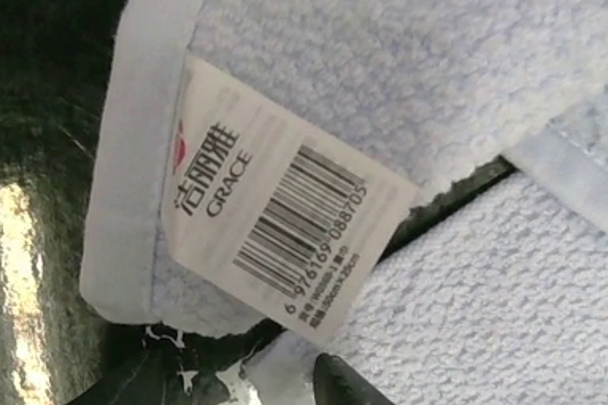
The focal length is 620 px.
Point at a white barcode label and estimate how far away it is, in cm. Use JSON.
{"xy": [278, 210], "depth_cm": 9.9}
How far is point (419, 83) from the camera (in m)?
0.096
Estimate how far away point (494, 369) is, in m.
0.156
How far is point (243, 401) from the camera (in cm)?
15.8
